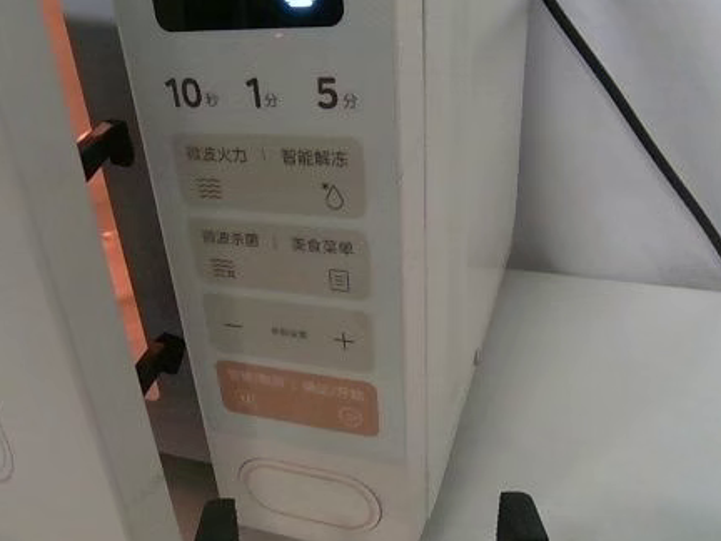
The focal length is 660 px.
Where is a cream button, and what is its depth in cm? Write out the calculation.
Position in the image: (307, 495)
Edge pixels: (241, 478), (379, 510)
Apparent size = √((379 − 241)² + (510 − 478)²) = 142 px
Real size ≈ 5.6 cm
Distance = focal length × real size / apparent size = 660 × 5.6 / 142 = 26.0 cm
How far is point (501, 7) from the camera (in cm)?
29.2
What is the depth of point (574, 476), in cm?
30.8
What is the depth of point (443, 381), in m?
0.253
